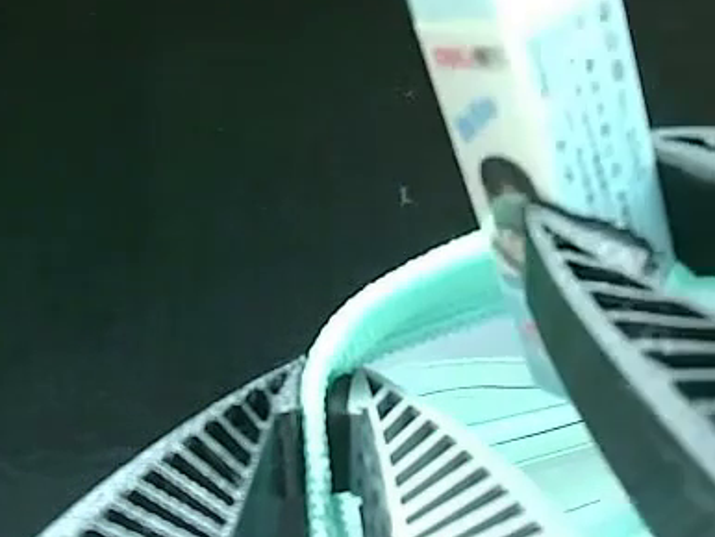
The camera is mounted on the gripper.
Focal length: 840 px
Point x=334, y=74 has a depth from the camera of 303 millimetres.
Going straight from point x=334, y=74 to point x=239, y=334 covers 99 millimetres.
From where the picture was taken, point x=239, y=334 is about 290 millimetres away.
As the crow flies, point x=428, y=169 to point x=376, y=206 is 23 millimetres.
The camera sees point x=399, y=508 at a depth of 106 millimetres.
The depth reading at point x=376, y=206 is 295 millimetres.
